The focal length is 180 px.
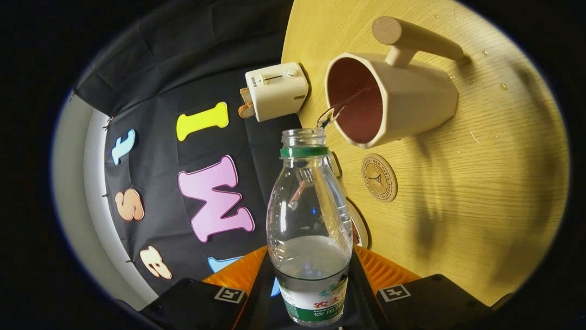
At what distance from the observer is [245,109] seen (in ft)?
1.579

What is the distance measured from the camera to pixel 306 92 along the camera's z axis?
43.6 cm

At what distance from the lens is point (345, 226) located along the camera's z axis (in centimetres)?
10.5

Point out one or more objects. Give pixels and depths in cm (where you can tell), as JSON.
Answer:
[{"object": "round coaster", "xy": [379, 177], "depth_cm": 26.4}, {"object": "clear plastic bottle", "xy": [309, 221]}, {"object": "white toaster", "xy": [276, 91], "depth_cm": 40.4}, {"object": "wooden table", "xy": [477, 205]}, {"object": "cream cup", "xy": [390, 99], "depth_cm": 8.1}]

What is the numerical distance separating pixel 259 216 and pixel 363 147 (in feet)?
1.973

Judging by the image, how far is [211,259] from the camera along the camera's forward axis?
0.595m

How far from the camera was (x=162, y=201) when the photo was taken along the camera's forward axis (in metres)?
0.649

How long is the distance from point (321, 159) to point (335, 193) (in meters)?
0.026

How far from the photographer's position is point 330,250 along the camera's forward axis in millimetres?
97

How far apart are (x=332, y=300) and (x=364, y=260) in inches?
1.97

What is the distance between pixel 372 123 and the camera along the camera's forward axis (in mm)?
144

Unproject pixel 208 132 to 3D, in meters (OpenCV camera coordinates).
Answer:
(-0.386, -0.173, 0.732)

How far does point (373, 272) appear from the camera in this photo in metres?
0.085

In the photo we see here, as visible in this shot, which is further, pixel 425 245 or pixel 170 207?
pixel 170 207

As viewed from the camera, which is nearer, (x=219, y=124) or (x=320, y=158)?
(x=320, y=158)

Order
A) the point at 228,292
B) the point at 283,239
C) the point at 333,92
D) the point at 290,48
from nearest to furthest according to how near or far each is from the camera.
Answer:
1. the point at 228,292
2. the point at 283,239
3. the point at 333,92
4. the point at 290,48

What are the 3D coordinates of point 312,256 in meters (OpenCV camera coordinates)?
(0.011, 0.065, 0.096)

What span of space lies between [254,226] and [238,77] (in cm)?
84.6
